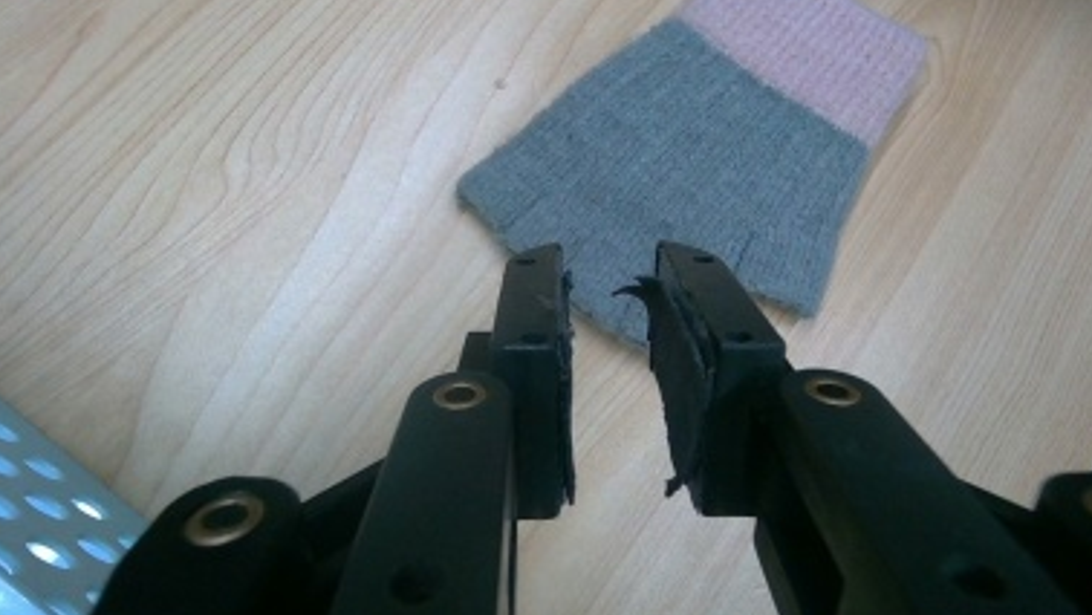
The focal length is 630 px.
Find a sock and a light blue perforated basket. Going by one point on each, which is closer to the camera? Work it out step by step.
Sock: pixel (700, 145), depth ~ 21.4 cm
Light blue perforated basket: pixel (44, 526), depth ~ 12.2 cm
Depths: 12.2 < 21.4
Answer: light blue perforated basket
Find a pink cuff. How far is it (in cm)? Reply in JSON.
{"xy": [819, 47], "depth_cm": 23.6}
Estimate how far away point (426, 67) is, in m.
0.217
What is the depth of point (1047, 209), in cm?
22.6
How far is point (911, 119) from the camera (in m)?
0.231
